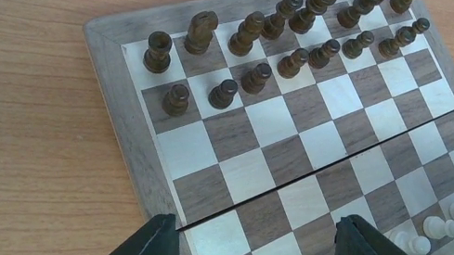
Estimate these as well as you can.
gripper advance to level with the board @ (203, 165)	4.7 inches
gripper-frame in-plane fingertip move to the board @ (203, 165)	left by 1.3 inches, down by 2.3 inches
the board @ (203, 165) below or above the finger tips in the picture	above
